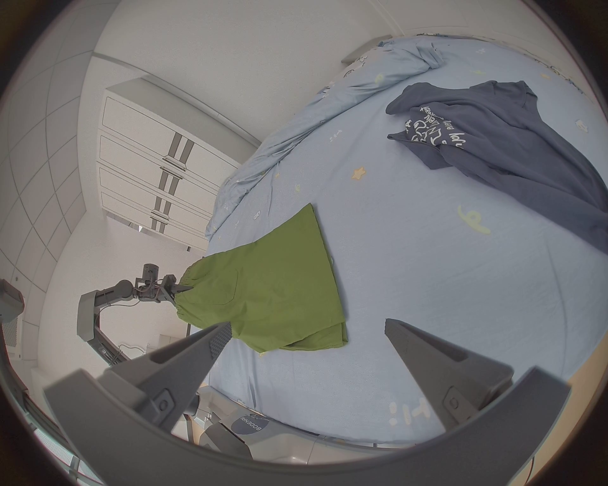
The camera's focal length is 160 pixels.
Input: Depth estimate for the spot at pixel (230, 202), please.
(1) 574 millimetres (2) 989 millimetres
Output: (2) 989 millimetres
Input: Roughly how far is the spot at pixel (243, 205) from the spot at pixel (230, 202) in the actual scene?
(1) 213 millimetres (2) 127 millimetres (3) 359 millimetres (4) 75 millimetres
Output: (1) 213 millimetres
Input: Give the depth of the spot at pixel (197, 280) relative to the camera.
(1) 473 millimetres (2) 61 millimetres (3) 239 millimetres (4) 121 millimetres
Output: (1) 473 millimetres
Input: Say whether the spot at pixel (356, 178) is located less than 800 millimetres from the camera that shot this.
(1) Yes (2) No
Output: (1) Yes
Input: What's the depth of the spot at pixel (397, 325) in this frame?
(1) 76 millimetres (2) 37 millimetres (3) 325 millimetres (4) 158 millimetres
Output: (1) 76 millimetres
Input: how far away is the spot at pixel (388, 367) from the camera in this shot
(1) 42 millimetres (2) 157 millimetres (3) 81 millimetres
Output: (2) 157 millimetres
